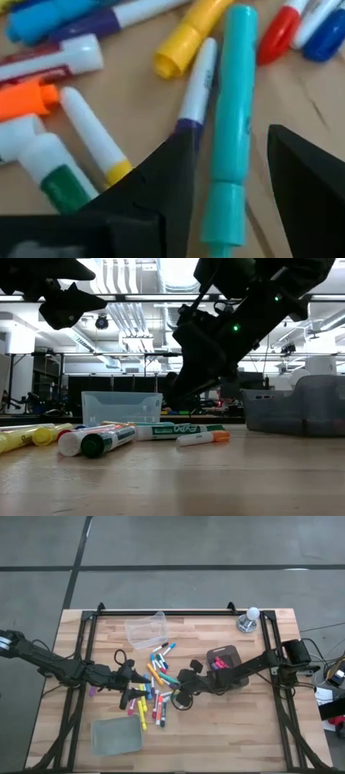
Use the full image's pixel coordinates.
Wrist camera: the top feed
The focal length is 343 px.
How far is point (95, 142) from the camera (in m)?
0.156
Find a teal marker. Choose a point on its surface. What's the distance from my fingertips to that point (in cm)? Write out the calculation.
Where the fingertips would meet: pixel (237, 145), depth ≈ 10.9 cm
Teal marker: pixel (228, 126), depth ≈ 15.5 cm
Ahead = object depth − fingertip depth = 15.5 − 10.9 = 4.6 cm
Right of the fingertips ≈ 0.0 cm
Down from the fingertips ≈ -0.1 cm
Total distance = √(ahead² + right² + down²) = √(4.6² + 0.0² + (-0.1)²) = 4.6 cm
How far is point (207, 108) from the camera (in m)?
0.172
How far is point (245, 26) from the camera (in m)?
0.180
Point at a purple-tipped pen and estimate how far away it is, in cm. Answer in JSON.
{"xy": [197, 87], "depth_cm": 16.9}
